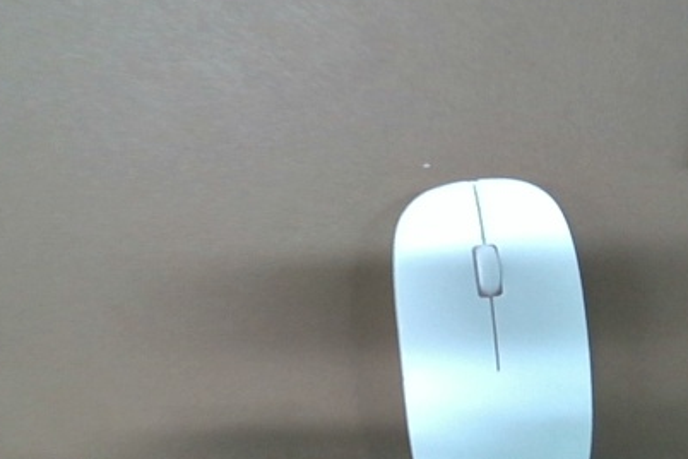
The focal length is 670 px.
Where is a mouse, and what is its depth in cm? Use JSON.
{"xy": [492, 327], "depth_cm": 20.1}
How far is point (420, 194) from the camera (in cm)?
21.9
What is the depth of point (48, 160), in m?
0.221
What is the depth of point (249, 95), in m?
0.216
